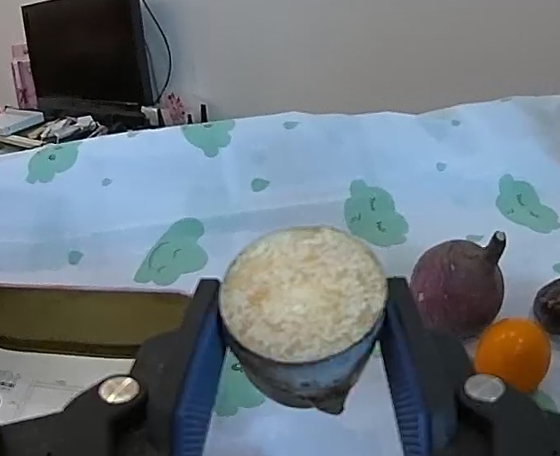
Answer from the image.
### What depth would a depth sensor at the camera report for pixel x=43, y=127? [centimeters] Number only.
190.8

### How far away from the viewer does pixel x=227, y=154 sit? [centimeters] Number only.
38.7

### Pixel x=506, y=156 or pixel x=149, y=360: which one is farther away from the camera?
pixel x=506, y=156

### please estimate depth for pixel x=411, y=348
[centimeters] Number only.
9.2

